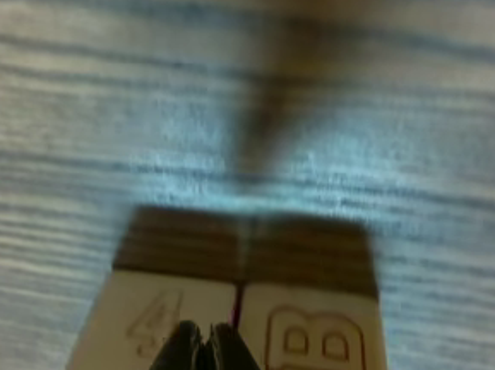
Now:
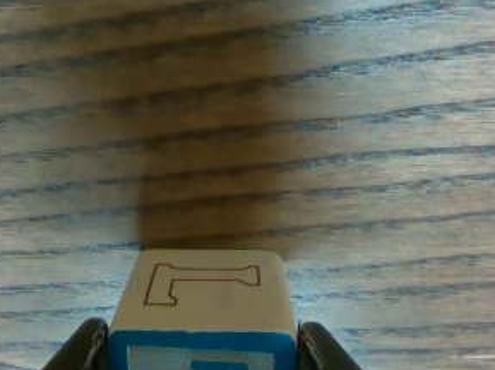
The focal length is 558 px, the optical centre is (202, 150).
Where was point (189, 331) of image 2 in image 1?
moved
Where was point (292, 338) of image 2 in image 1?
on the gripper
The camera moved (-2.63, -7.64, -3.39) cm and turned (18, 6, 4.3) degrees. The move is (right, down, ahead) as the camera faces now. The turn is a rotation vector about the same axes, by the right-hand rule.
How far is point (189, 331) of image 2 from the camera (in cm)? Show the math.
Match in image 1: it moved, so can't triangulate
Depth ≈ 8.4 cm
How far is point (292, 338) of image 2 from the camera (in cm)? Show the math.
Match in image 1: it moves with the camera, so can't triangulate
Depth ≈ 8.3 cm
